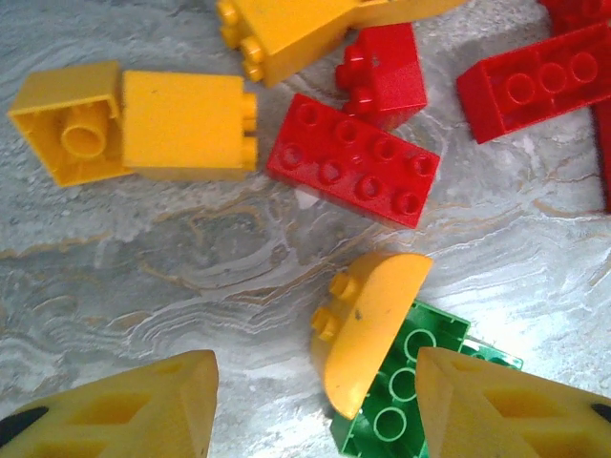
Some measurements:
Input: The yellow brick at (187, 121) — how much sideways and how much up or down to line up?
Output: 4.2 centimeters to the left and 5.1 centimeters up.
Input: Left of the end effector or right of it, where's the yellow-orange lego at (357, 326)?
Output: Right.
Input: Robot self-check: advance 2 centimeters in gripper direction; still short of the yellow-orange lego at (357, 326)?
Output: Yes.
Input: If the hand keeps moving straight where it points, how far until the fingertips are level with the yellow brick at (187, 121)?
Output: About 5.7 centimeters.
